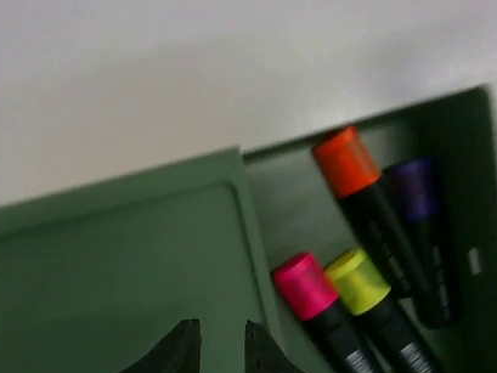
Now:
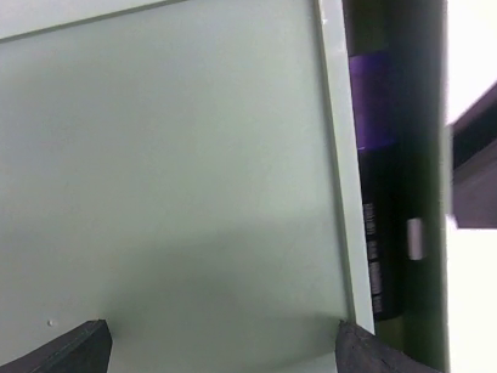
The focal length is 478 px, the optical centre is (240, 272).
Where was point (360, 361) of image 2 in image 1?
on the gripper
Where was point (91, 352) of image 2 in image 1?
on the gripper
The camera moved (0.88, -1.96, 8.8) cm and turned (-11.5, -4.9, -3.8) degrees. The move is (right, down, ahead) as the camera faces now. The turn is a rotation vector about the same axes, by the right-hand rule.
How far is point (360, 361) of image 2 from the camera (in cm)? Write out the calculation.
Match in image 1: it moves with the camera, so can't triangulate
Depth by eye ≈ 12.1 cm
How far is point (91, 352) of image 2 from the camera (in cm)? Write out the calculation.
Match in image 1: it moves with the camera, so can't triangulate
Depth by eye ≈ 13.4 cm
